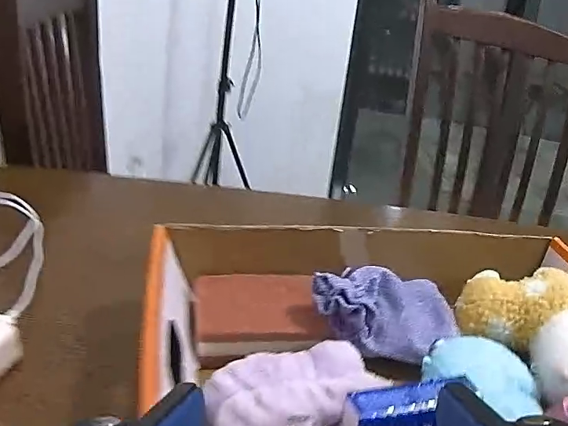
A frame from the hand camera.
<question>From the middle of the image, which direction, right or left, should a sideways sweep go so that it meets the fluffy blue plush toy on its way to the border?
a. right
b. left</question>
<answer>a. right</answer>
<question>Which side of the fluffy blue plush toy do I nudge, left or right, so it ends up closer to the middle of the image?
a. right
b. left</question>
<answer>a. right</answer>
